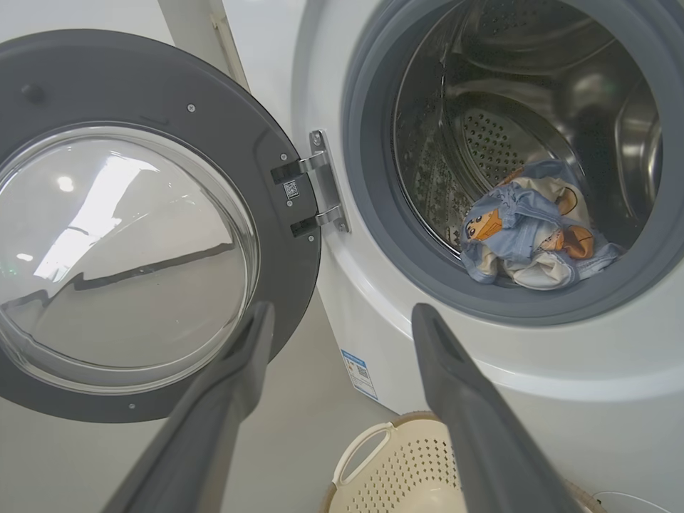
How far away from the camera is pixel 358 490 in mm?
441

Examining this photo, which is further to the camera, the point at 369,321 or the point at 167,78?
the point at 369,321

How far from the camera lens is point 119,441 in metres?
0.73

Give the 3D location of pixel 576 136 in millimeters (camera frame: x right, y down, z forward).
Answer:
(361, -185, 557)

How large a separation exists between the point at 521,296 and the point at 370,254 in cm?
19.6

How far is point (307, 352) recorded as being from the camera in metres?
0.90

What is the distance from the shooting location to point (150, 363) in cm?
41.7

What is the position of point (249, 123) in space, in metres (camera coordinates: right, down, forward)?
(-0.105, -0.149, 0.402)

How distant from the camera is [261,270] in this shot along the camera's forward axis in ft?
1.47

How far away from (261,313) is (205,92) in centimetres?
35.9

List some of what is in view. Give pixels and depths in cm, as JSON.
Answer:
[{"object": "clothes", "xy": [528, 234], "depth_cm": 36.3}]

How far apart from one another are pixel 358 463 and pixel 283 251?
1.017 ft

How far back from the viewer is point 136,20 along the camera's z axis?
138.2 centimetres

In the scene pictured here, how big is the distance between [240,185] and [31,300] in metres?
0.25

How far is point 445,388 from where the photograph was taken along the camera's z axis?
3.02 inches

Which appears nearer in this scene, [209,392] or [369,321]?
[209,392]

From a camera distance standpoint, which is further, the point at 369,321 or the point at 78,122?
the point at 369,321

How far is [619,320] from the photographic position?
29.4cm
